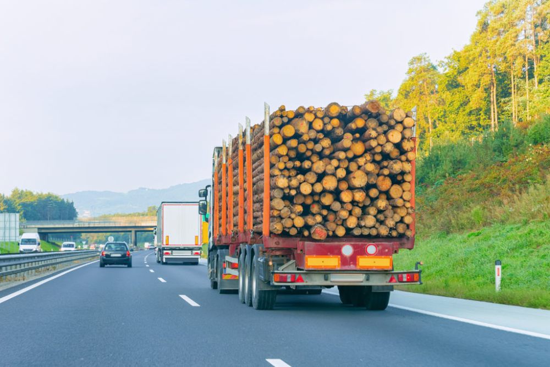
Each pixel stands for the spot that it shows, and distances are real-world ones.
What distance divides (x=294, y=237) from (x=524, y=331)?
161 inches

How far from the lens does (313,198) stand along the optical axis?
1122 cm

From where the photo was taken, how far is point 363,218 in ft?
36.9

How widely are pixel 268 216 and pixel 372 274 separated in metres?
2.01

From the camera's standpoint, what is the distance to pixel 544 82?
48219mm

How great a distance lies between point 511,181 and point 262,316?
16980mm

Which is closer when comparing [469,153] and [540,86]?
[469,153]

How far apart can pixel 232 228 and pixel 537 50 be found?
4471cm

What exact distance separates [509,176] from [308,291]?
1406cm

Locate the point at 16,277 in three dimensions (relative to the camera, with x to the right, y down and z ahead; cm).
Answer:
(-887, 321, 2262)

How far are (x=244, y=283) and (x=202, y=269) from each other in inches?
738

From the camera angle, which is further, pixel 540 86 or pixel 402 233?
pixel 540 86

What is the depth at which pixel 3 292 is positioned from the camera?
16156mm

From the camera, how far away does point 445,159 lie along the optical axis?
3472 cm

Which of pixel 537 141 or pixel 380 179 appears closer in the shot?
pixel 380 179

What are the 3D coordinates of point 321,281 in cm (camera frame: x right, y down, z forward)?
(77, 164, 1097)

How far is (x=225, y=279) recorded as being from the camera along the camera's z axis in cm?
1625

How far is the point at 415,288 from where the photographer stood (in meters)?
16.5

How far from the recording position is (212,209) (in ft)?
62.0

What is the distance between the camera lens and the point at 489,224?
74.9 feet

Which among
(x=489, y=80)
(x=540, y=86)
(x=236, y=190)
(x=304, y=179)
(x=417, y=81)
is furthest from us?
(x=417, y=81)

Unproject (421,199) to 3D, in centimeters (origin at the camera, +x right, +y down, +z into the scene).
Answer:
(701, 76, 3158)

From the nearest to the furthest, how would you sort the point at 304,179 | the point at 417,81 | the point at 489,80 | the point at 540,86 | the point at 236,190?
the point at 304,179
the point at 236,190
the point at 540,86
the point at 489,80
the point at 417,81
